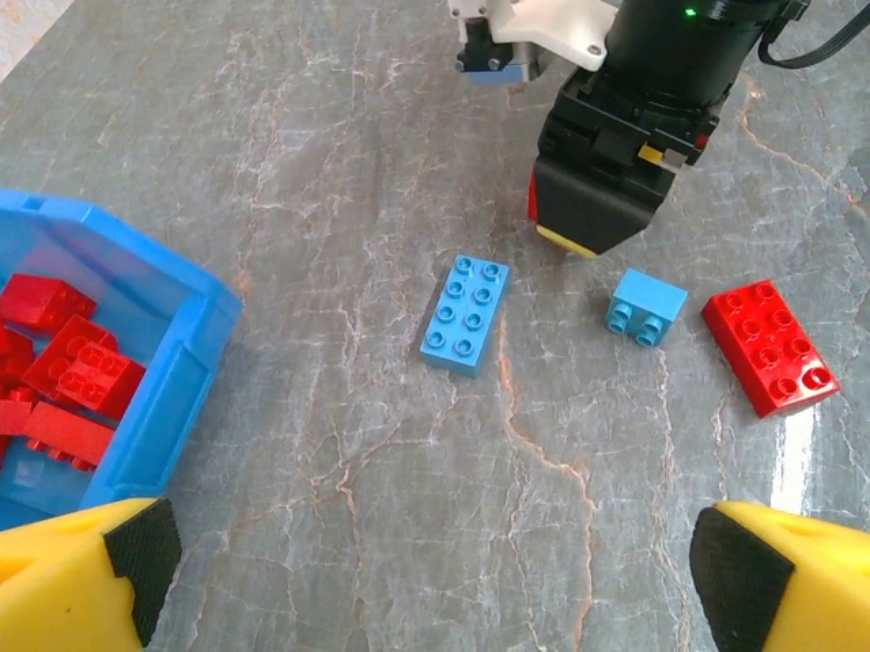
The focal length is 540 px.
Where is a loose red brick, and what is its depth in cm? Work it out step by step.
Position in the image: (770, 348)
Edge pixels: (734, 288), (801, 405)
Apparent span = sqrt((801 - 734)^2 + (405 - 288)^2) = 135 px
True span: about 6.4 cm
Distance from the camera = focal length * true span / apparent span = 540 * 6.4 / 135 = 25.6 cm
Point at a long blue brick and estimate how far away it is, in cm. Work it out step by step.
Position in the image: (465, 317)
Edge pixels: (446, 368), (481, 259)
Apparent span = sqrt((481 - 446)^2 + (368 - 259)^2) = 114 px
True span: about 6.6 cm
Distance from the camera = focal length * true span / apparent span = 540 * 6.6 / 114 = 31.3 cm
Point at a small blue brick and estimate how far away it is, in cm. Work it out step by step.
Position in the image: (645, 309)
Edge pixels: (614, 295), (672, 321)
Apparent span = sqrt((672 - 614)^2 + (321 - 295)^2) = 64 px
True span: about 3.0 cm
Distance from the camera = focal length * true span / apparent span = 540 * 3.0 / 64 = 25.3 cm
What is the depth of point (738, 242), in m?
0.308
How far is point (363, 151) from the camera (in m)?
0.383
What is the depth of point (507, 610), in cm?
24.6
